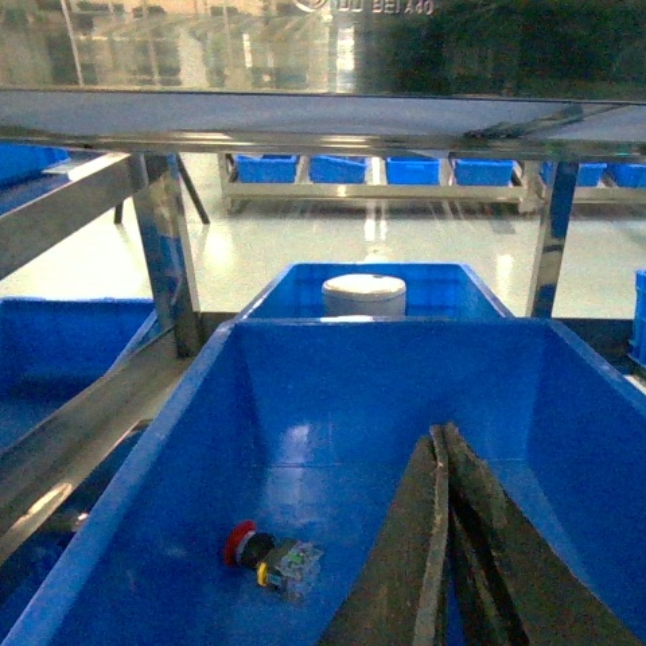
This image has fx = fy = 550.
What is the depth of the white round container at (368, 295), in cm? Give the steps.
Real size ≈ 13.9 cm
Endpoints: (323, 295), (405, 295)
Size in pixels = 405 - 323 = 82 px
Depth = focal length × real size / size in pixels = 550 × 13.9 / 82 = 93.2 cm
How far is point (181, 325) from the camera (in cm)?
99.7
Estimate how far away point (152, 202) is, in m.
0.90
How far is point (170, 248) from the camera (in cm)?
93.2
